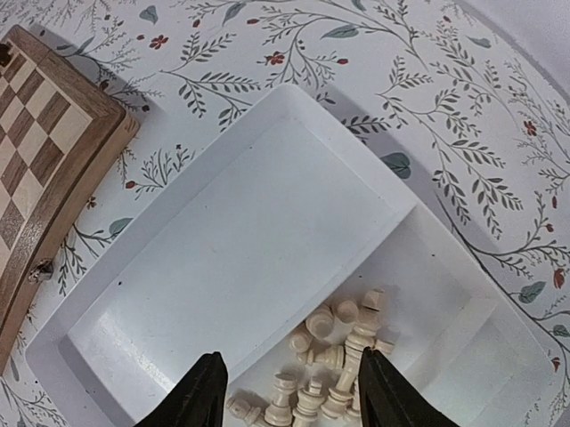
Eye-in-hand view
**how far is the white tray at [283, 208] away from the gripper tips**
0.110 metres

**How far does the board at [64, 132] lie from the point of view of this shot?**
0.182 metres

**whats the distance gripper tips -> the pale pawn at [312, 399]**
0.088 metres

